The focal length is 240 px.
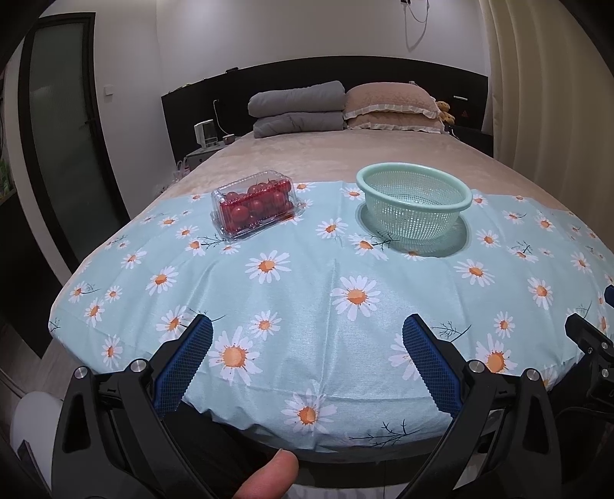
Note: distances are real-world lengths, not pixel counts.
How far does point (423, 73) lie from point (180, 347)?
7.153 feet

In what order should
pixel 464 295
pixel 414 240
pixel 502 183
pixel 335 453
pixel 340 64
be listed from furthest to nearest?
pixel 340 64 > pixel 502 183 > pixel 414 240 > pixel 464 295 > pixel 335 453

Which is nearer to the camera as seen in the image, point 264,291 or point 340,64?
point 264,291

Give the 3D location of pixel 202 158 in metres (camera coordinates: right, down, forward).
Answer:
(-0.794, -0.698, 1.591)

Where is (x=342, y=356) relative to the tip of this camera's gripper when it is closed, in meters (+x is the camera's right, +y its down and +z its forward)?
(0.037, 0.075, 0.096)

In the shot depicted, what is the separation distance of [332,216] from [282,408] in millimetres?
326

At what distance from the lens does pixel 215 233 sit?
1.429 feet

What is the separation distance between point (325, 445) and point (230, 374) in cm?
12.8

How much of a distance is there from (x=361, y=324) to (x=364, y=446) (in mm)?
141

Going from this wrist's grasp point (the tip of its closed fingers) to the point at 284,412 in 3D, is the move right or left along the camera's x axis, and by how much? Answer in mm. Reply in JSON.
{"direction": "left", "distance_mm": 22}

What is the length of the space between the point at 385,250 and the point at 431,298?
0.349 feet

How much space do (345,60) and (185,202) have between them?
5.528ft

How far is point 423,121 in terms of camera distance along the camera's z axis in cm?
126.1

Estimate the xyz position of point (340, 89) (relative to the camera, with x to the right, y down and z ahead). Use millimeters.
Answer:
(220, -1043, 1271)

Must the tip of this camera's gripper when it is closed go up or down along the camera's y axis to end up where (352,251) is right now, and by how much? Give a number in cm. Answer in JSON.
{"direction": "up", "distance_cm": 3.2}

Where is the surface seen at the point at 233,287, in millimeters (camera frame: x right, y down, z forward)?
(-100, 50, 309)

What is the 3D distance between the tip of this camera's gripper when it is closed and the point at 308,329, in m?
0.133

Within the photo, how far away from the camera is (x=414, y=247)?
0.347m

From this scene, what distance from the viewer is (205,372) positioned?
222mm

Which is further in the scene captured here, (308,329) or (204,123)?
(204,123)

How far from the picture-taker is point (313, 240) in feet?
1.245

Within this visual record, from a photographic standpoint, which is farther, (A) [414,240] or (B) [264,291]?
(A) [414,240]

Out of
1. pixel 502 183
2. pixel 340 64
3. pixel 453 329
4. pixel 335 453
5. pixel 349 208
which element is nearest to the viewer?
pixel 335 453

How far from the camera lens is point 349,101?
52.75 inches

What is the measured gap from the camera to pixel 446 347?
73 mm

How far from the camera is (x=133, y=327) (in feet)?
0.852

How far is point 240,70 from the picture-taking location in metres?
1.504
